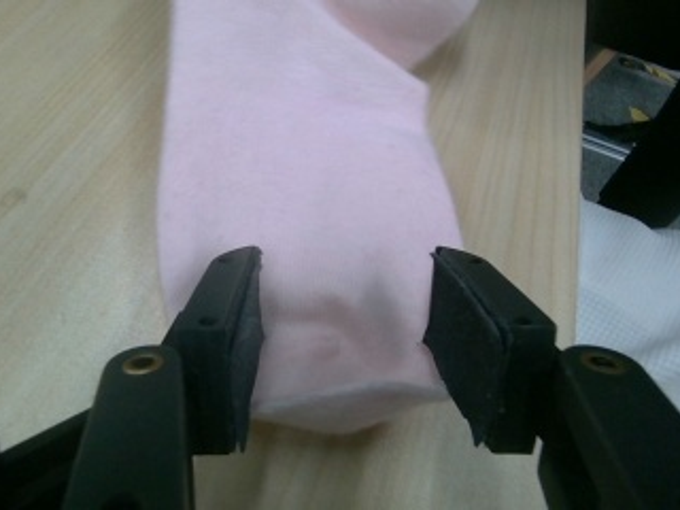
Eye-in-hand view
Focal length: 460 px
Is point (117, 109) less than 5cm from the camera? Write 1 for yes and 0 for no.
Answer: 0
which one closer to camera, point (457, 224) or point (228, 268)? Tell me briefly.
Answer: Weighing point (457, 224) against point (228, 268) for camera distance, the nearer is point (228, 268).
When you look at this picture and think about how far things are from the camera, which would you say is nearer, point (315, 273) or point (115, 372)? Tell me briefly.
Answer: From the camera's viewpoint, the closer of point (315, 273) and point (115, 372) is point (115, 372).
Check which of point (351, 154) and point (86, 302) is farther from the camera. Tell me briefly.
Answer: Of the two, point (351, 154) and point (86, 302), the farther is point (351, 154).
